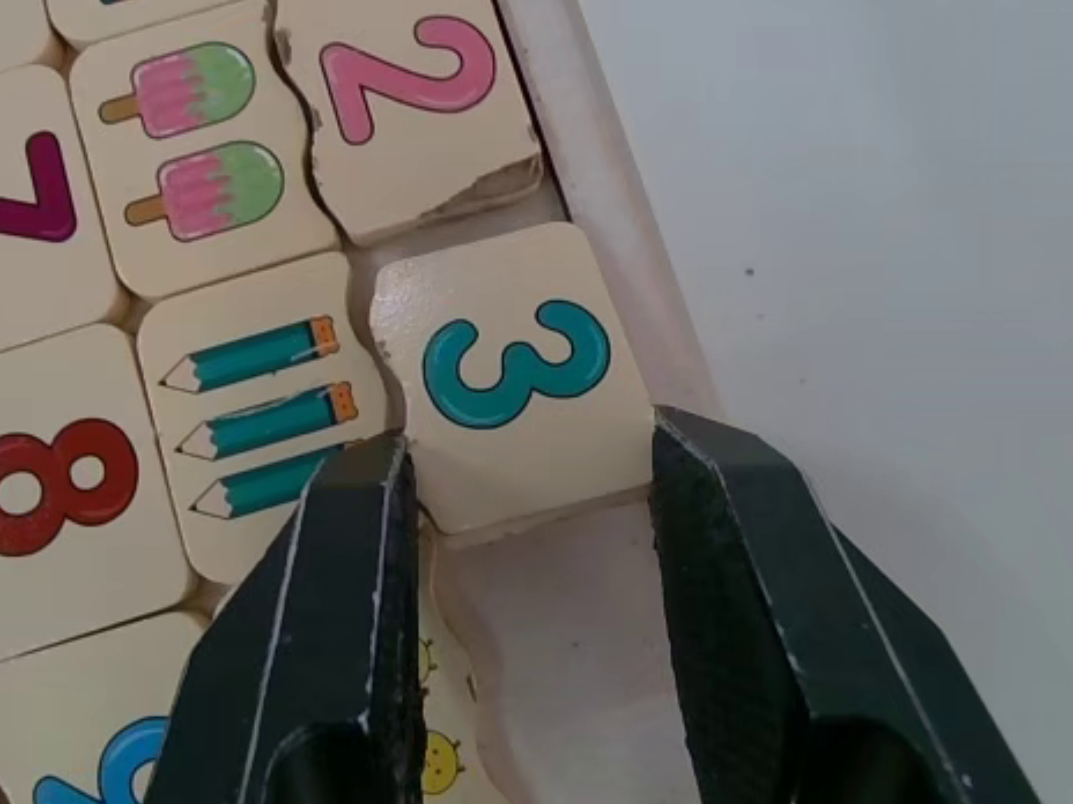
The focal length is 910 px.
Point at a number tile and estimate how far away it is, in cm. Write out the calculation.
Pixel: (40, 460)
Edge pixels: (11, 352), (82, 632)
Span in the image = sqrt((82 - 11)^2 + (632 - 352)^2) = 289 px
True span ≈ 3.5 cm
Depth = focal length * true span / span in the image = 910 * 3.5 / 289 = 11.0 cm
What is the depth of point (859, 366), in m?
0.11
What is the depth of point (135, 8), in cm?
11.4
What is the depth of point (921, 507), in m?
0.11
